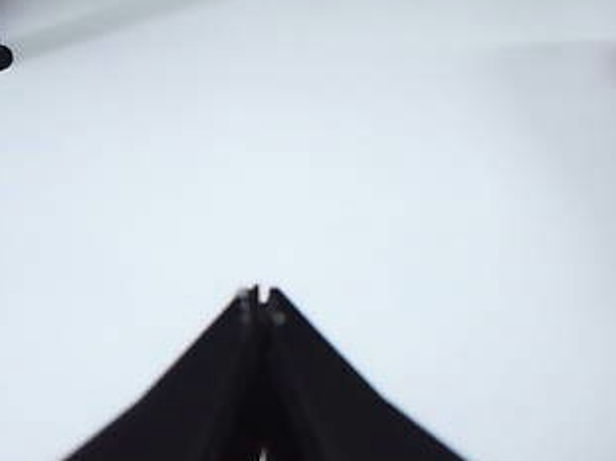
Which one is more distant from the lens: point (68,103) or point (288,26)? Tell me briefly.
=> Point (288,26) is farther.
Tell me how far into the scene point (254,321) sits, measured from the camera. Tell me briefly.
=> Somewhere near 0.118 m.
Point (218,74) vs point (218,404), which is nearer the lens? Tell me briefly.
=> Point (218,404), by the look of it.
What's the depth to point (476,48)? Tell me briefly.
=> 0.434 m, roughly.
